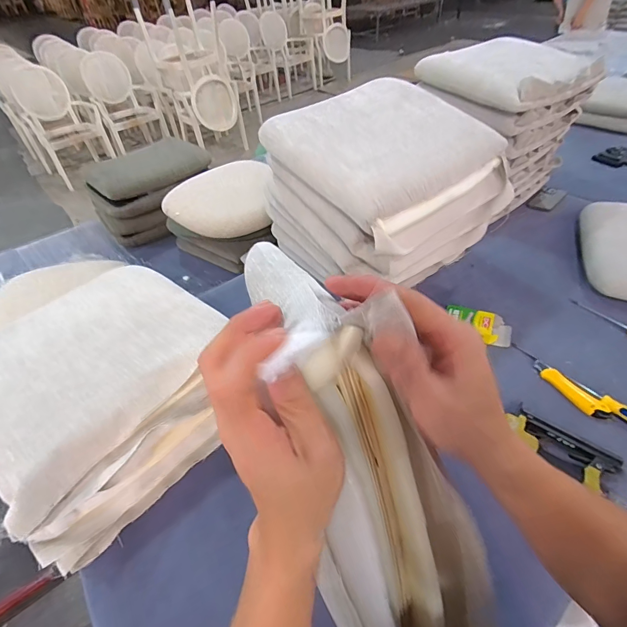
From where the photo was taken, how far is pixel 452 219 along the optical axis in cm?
83.1

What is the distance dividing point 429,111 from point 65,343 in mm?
921

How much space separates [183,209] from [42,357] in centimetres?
71.0

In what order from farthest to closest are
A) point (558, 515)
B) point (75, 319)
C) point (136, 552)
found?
point (75, 319) → point (136, 552) → point (558, 515)

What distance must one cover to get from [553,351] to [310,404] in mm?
820

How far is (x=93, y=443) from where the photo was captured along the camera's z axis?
576 mm

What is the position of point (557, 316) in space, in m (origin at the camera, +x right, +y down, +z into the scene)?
(0.594, 0.007, 0.909)

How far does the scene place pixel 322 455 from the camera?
22.0cm

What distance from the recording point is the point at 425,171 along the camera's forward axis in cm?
75.2

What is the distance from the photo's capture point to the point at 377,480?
0.956 feet

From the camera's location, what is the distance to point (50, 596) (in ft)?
3.713

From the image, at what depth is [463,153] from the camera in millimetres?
803

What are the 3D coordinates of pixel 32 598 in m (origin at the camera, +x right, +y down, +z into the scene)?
(-0.923, 0.935, 1.228)

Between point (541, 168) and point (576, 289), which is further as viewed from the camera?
point (541, 168)

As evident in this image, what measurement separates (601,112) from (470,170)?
165.8 cm

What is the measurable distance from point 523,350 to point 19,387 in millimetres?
995

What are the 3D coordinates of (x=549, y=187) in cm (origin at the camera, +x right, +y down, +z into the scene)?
(87.0, -46.4, 138.1)

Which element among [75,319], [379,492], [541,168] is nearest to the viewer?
[379,492]

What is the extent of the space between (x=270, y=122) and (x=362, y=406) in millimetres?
745

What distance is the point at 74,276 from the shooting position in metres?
1.273

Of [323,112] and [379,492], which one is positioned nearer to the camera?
[379,492]

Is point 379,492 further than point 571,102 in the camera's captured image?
No

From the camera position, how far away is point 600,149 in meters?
1.546
